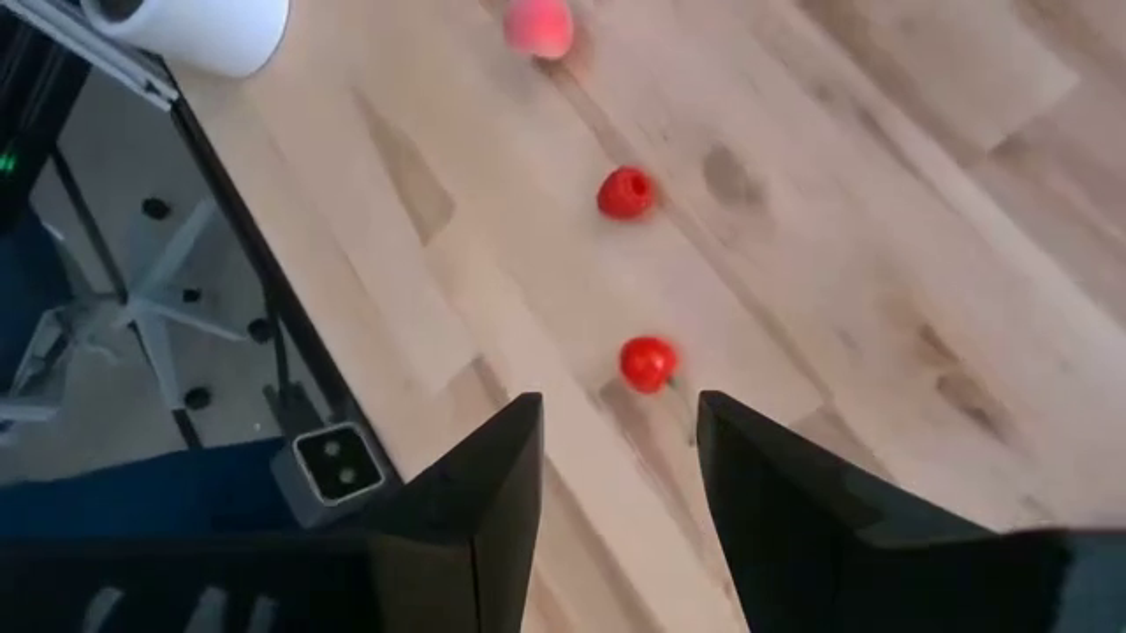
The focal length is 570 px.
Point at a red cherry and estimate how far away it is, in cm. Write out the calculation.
Pixel: (651, 361)
Opposite edges: (628, 342), (667, 380)
Apparent size = √((667 - 628)² + (380 - 342)²) = 54 px
Real size ≈ 2.4 cm
Distance = focal length · real size / apparent size = 570 · 2.4 / 54 = 25.3 cm
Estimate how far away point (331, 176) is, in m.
0.356
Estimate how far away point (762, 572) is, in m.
0.078
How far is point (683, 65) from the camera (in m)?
0.256
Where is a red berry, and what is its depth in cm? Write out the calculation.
Pixel: (627, 192)
Opposite edges: (599, 193), (655, 193)
Apparent size = 655 - 599 = 56 px
Real size ≈ 2.5 cm
Distance = focal length · real size / apparent size = 570 · 2.5 / 56 = 25.4 cm
